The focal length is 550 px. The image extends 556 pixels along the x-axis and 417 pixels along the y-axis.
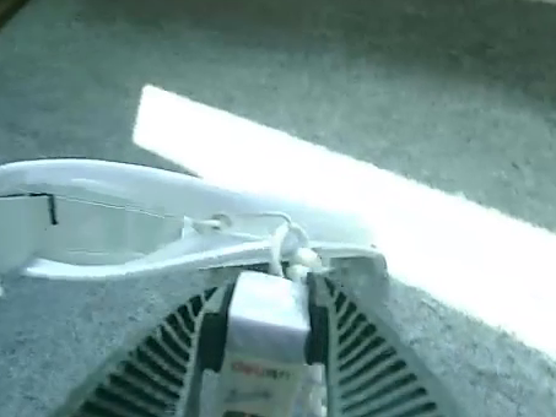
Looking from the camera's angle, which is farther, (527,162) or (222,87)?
(222,87)

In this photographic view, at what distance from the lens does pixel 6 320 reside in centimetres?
41.2

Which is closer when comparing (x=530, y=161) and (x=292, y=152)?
(x=530, y=161)

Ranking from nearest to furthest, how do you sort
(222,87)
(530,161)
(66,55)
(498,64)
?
(530,161)
(498,64)
(222,87)
(66,55)

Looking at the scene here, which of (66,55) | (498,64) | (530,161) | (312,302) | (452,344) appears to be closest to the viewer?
(312,302)

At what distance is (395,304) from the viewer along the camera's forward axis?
34.6 centimetres

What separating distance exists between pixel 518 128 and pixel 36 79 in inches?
17.44

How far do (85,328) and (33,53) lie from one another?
0.32 meters

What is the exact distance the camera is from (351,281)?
0.36m

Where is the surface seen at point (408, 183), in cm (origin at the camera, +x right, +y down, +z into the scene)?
(9.2, -1.8, 38.6)

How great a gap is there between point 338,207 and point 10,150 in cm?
30.5

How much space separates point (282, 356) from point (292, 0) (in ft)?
1.51

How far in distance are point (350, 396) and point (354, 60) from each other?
40.1 cm

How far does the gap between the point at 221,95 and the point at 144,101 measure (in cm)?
7.3

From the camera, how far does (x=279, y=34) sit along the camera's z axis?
49.8 centimetres

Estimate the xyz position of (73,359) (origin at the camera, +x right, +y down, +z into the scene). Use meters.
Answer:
(-0.138, 0.102, 0.384)

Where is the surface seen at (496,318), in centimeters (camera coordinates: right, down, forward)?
(12.9, 6.5, 32.5)

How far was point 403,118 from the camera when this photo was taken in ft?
1.36

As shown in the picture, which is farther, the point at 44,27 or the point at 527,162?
the point at 44,27

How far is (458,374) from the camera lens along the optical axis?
0.32 m

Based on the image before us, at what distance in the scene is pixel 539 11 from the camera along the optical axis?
431 millimetres

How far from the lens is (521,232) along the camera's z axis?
346mm

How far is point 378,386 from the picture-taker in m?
0.09
